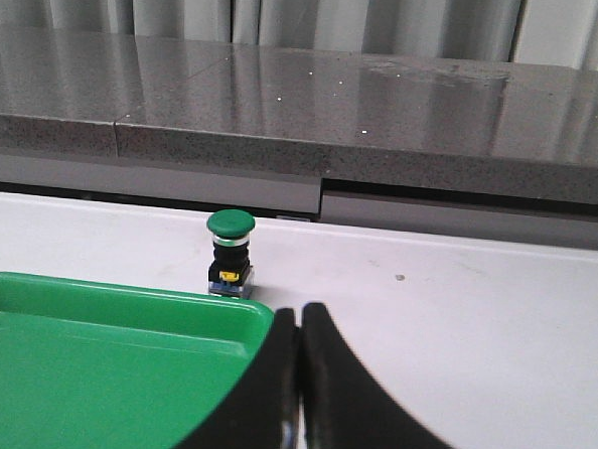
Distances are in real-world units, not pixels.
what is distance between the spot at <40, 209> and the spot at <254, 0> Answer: 23.9 in
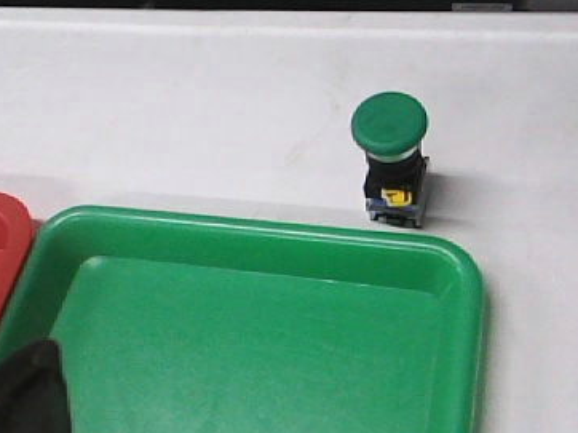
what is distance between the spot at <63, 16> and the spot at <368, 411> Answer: 14.9 in
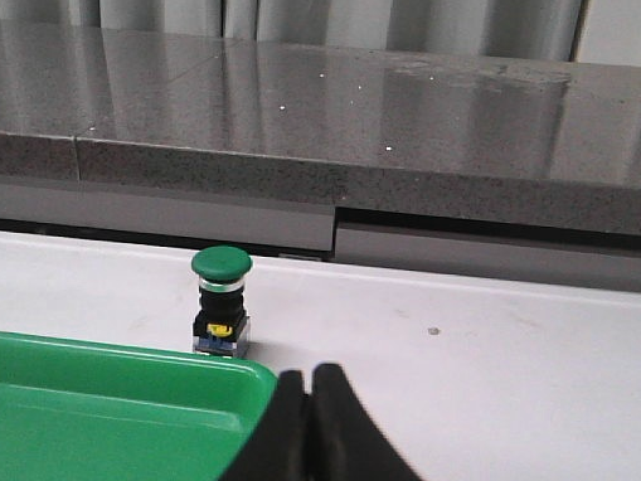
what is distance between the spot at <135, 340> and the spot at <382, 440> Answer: 14.9 in
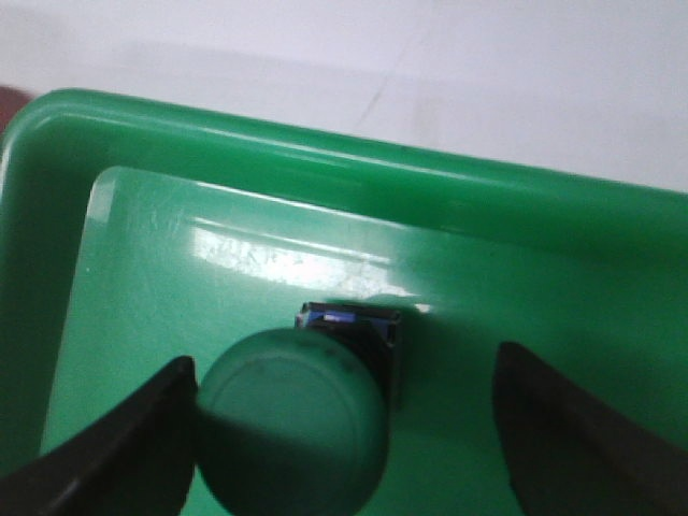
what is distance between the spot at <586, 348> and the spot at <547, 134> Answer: 2.6 in
